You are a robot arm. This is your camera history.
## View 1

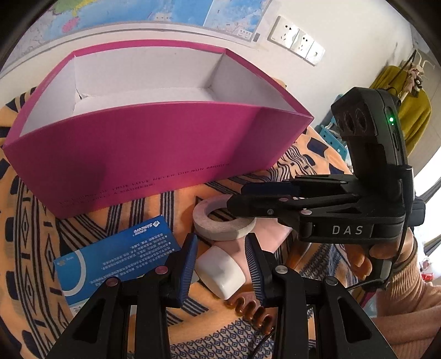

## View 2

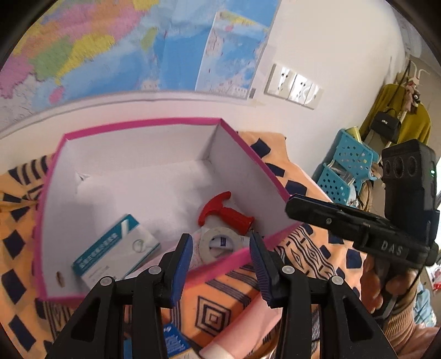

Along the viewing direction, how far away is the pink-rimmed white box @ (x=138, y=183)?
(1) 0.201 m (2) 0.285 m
2

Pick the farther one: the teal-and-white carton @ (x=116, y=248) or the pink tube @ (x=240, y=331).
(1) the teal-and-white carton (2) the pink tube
1

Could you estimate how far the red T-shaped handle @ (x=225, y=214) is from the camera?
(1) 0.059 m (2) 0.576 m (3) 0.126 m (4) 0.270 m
4

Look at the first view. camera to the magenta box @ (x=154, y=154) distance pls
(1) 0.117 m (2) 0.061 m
1

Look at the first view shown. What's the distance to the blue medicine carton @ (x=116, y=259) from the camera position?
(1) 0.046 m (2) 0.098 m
2

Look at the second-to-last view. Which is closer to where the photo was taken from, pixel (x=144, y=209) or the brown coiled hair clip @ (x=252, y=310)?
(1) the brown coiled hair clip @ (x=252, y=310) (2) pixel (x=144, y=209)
1

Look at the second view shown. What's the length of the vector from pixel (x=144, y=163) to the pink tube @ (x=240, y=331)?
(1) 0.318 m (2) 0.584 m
1

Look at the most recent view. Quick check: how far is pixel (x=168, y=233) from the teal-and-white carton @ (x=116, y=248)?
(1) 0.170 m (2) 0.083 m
2

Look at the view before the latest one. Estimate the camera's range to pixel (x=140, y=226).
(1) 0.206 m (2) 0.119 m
2

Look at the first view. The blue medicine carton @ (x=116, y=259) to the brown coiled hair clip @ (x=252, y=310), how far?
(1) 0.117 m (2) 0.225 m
1

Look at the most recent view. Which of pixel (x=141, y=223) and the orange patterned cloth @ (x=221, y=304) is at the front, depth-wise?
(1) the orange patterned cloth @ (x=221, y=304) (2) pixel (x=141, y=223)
1

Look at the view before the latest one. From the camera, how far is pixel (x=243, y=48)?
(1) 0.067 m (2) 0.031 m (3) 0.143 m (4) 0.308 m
4

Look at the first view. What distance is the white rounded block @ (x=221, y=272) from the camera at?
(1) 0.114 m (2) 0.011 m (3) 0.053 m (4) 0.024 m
1

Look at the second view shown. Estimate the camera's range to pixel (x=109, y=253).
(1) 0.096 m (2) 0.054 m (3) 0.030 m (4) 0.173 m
4

